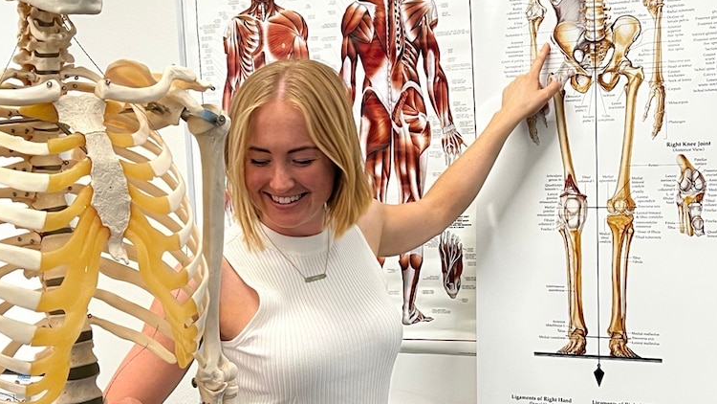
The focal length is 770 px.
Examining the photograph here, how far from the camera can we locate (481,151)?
1.28 m

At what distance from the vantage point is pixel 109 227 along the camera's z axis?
2.31 feet

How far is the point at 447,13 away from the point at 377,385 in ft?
2.13

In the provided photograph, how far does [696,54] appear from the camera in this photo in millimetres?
1192

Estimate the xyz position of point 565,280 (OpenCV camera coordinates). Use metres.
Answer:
(0.35, 0.13, 1.29)

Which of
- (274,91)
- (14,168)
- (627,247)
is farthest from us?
(627,247)

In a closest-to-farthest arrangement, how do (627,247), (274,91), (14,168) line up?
(14,168)
(274,91)
(627,247)

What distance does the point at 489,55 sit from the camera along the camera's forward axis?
130cm

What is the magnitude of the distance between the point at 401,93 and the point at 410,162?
125 mm

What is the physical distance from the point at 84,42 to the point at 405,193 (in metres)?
0.77

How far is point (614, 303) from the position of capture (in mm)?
1259

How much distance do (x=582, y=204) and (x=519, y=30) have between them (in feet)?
1.01

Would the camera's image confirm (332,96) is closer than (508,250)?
Yes

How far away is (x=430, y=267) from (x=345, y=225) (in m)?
0.33

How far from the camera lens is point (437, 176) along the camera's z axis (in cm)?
139

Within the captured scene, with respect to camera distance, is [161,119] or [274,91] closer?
[161,119]

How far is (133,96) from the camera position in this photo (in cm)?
69

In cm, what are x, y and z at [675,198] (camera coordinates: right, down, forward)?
(50, -1, 121)

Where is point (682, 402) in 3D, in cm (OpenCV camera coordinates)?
(52, 32, 122)

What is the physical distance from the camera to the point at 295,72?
1067mm

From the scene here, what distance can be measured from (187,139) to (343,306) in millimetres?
619

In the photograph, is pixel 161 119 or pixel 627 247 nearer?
pixel 161 119

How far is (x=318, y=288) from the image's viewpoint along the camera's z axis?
44.3 inches
